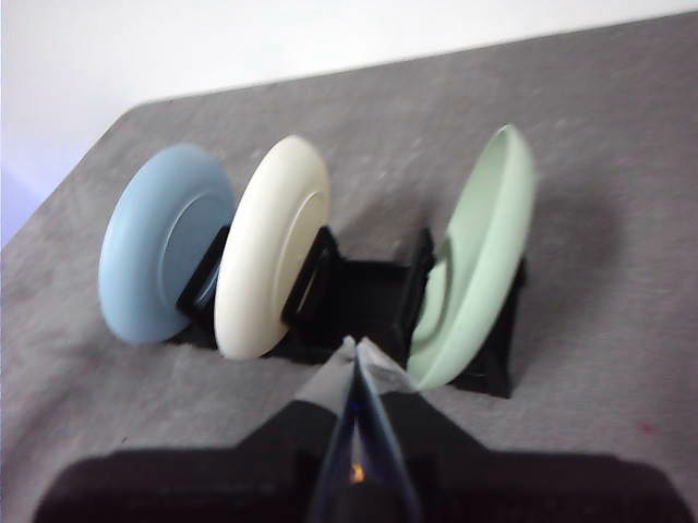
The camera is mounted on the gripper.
* **point (15,160) depth estimate (millimetres):** 1277
* **point (71,415) depth estimate (millimetres):** 526
* **point (340,438) depth estimate (millimetres):** 98
* **point (77,367) depth estimate (millimetres):** 572
* **point (169,208) depth estimate (millimetres):** 420
* **point (672,284) depth estimate (millimetres):** 388
* **lens-to-point (682,252) distance (millimetres):** 403
* **point (71,415) → point (340,438) length (millimetres):** 540
